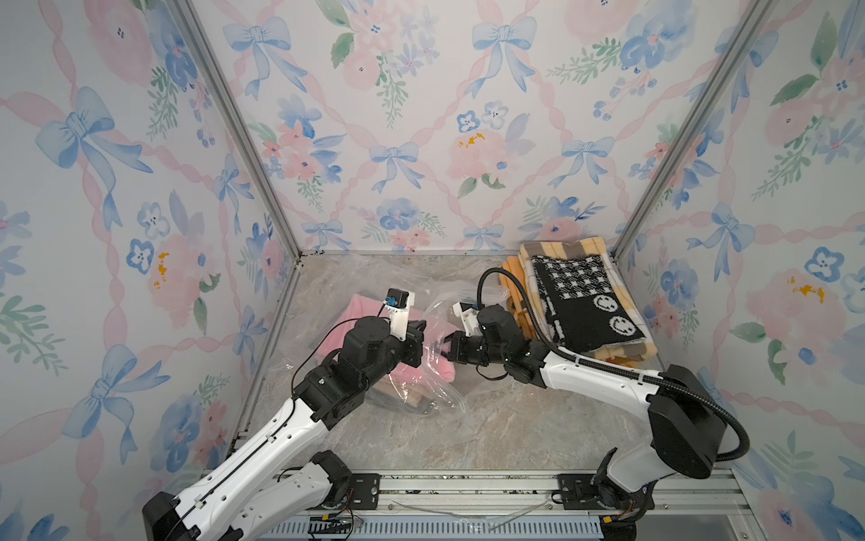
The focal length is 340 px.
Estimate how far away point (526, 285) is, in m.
1.056
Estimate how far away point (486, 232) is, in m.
1.212
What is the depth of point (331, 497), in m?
0.656
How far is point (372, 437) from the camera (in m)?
0.837
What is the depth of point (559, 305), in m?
0.939
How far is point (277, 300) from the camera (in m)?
1.156
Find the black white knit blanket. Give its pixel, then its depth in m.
(553, 273), 1.009 m
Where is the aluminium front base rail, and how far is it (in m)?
(428, 495), 0.767 m
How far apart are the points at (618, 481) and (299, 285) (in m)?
1.043
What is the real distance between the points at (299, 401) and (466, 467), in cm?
48.2
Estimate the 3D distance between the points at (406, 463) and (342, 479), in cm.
18.7
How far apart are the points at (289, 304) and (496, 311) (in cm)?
76.6
